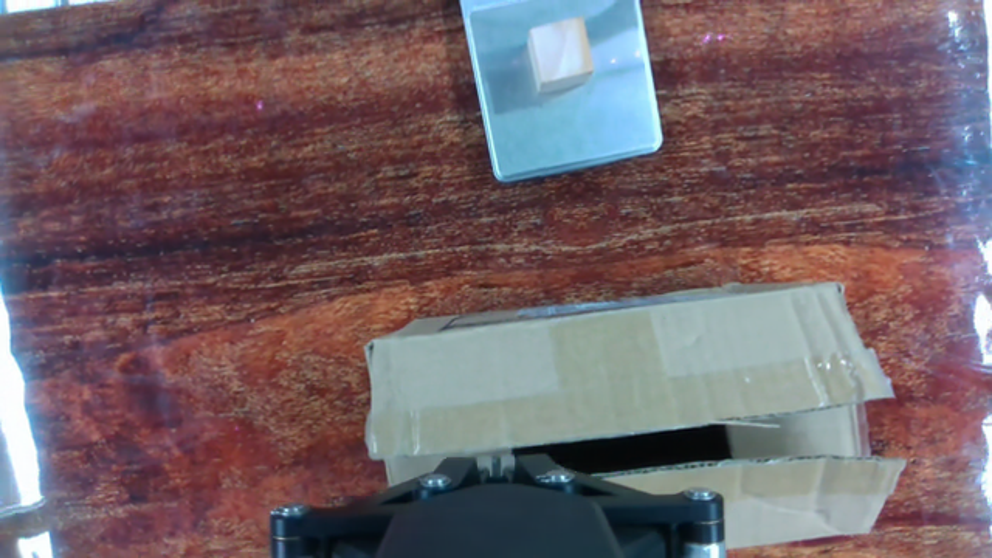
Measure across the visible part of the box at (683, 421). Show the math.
Physical size ≈ 19.3 cm
Endpoints: (372, 456), (864, 402)
Size in the image = √((864 - 372)² + (456 - 402)²) = 495 px
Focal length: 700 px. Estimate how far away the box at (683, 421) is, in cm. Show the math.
Depth = focal length · physical size / size in the image = 700 · 19.3 / 495 = 27.3 cm
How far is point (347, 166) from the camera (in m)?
0.446
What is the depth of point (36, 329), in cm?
45.4
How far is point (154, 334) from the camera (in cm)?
45.4
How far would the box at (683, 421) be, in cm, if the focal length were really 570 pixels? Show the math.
Depth = focal length · physical size / size in the image = 570 · 19.3 / 495 = 22.2 cm
